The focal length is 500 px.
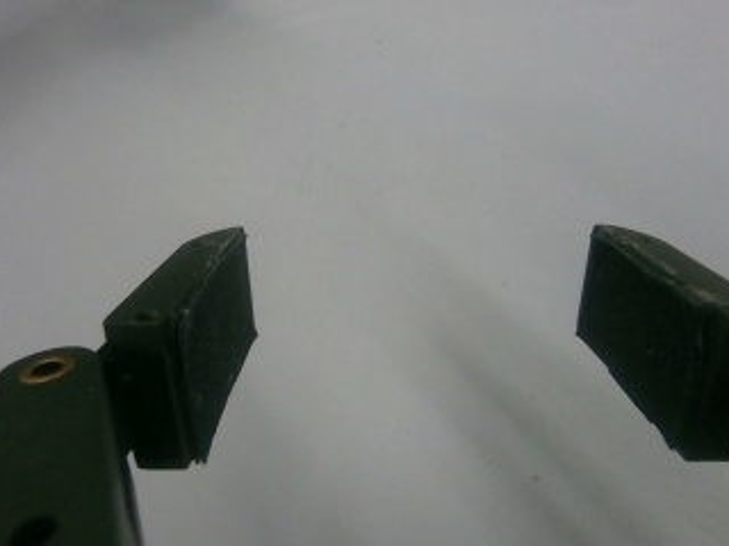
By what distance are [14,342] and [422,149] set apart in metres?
0.199

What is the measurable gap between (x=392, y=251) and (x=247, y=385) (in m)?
0.074

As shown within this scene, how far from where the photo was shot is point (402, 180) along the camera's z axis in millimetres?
210

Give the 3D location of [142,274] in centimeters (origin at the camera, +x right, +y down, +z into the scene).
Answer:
(-9.8, 0.0, 22.3)

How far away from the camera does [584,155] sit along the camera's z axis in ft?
0.630

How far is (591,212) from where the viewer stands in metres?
0.178

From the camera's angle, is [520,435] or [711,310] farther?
[520,435]

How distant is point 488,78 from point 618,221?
0.098m

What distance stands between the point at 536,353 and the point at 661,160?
3.64 inches

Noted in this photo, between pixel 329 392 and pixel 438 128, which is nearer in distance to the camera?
pixel 329 392

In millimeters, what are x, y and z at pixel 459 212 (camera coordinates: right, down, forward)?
(37, -24, 194)

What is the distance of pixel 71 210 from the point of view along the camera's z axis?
10.30 inches

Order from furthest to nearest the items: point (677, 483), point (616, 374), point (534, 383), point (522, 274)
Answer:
point (522, 274), point (534, 383), point (677, 483), point (616, 374)

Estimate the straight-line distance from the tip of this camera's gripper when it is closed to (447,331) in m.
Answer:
0.061

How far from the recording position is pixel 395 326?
0.176m

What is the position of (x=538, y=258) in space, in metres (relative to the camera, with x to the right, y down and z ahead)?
(0.062, -0.005, 0.174)

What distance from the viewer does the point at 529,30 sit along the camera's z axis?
0.786 feet

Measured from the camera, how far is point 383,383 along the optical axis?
0.544 ft

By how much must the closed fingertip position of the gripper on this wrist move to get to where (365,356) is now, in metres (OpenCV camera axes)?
(-0.012, 0.022, 0.061)

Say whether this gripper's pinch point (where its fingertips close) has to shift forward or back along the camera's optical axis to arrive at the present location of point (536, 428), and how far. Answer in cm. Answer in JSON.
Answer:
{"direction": "forward", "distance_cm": 3.3}

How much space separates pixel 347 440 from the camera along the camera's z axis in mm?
159

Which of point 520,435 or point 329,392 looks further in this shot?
point 329,392

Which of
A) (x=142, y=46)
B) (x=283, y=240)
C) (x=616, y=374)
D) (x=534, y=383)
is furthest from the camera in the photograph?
(x=142, y=46)

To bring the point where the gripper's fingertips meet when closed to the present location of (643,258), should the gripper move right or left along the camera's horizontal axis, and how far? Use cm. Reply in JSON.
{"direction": "right", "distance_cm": 3.6}

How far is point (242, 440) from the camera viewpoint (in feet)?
0.553

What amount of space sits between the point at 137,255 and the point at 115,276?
0.013 metres

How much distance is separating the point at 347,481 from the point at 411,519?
0.023 metres
